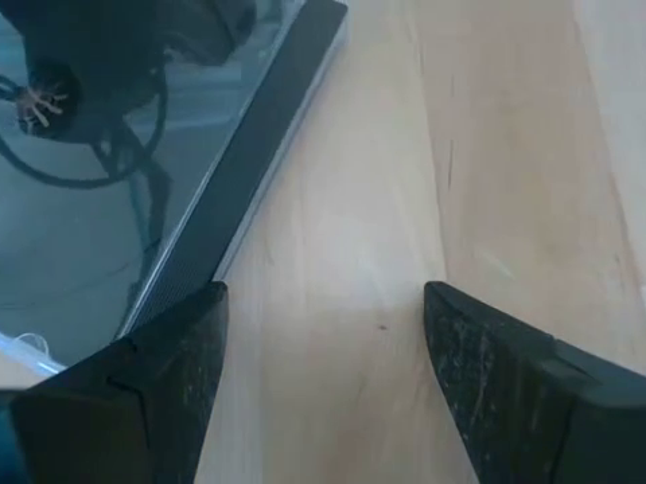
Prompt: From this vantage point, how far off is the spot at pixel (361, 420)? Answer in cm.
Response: 10.2 cm

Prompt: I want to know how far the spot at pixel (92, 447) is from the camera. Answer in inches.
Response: 1.9 in

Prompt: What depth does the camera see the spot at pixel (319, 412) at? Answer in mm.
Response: 102 mm

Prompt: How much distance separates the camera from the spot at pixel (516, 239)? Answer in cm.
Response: 12.0 cm

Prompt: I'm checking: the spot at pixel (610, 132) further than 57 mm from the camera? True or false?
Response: True

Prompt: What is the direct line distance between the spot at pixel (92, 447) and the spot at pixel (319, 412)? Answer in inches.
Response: 2.5 in

